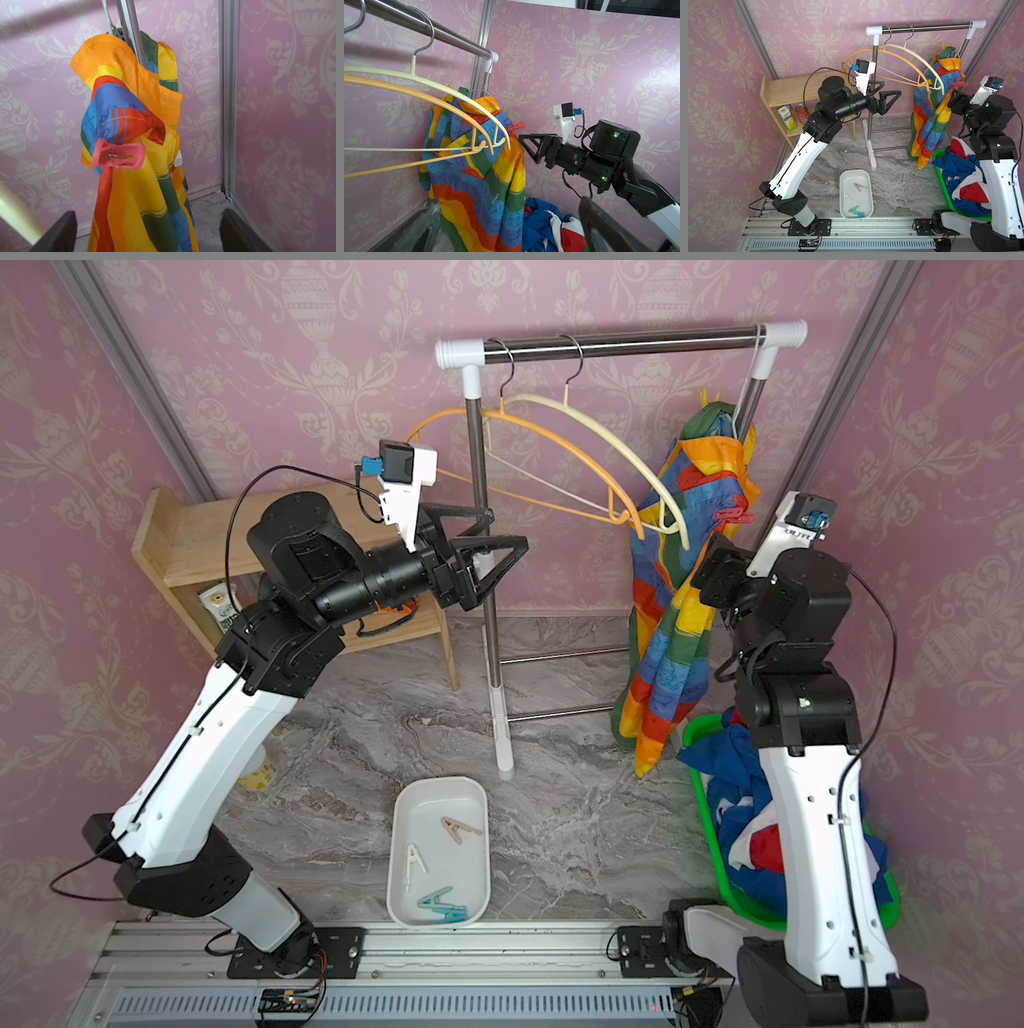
Operator: Ignoring left-right and up-down, how far ahead of the fingers along the gripper's axis is the rainbow jacket at 138,225? Answer in a sentence.
Robot: Only counting the approach direction, the rainbow jacket at 138,225 is forward of the fingertip plane by 2.6 cm.
Operator: Verify: TCP axis passes within 2 cm of the rainbow jacket at 138,225. (Y/N)
Robot: N
